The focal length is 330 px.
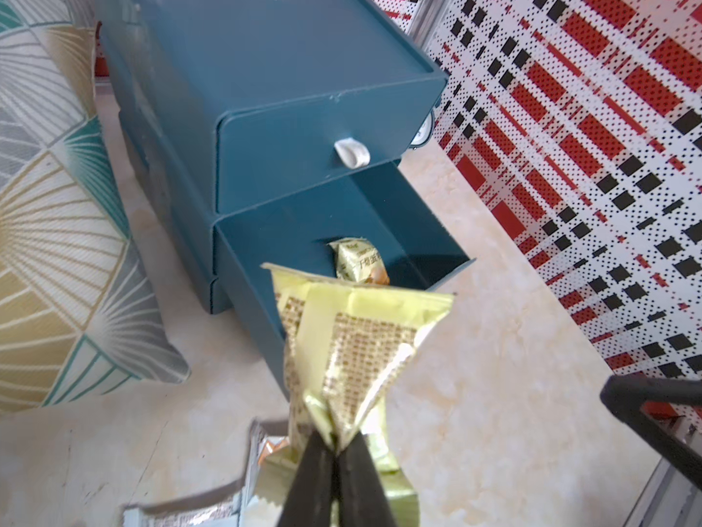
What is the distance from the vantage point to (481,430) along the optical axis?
374mm

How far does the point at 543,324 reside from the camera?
0.494 meters

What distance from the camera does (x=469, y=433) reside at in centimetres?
36.6

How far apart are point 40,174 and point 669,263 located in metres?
0.691

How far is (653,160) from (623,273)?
0.155 m

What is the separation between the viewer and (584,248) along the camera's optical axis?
0.551m

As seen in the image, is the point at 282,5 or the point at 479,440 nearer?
the point at 282,5

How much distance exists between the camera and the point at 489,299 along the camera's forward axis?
0.480 meters

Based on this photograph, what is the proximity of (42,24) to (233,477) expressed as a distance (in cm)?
38.9

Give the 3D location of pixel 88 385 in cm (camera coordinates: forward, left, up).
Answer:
(18.8, 15.8, -6.8)

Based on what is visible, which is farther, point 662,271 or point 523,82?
point 523,82

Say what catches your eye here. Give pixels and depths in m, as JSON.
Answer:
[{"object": "crinkled yellow foil cookie packet", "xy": [346, 346], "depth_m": 0.090}]

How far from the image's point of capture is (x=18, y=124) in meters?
0.202

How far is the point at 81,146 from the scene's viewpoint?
9.16 inches

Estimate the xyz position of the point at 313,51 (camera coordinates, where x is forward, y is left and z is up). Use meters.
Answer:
(0.206, 0.024, 0.126)

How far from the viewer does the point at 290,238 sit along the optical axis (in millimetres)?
304

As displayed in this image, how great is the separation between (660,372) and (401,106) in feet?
1.855

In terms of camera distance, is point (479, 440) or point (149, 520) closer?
point (149, 520)
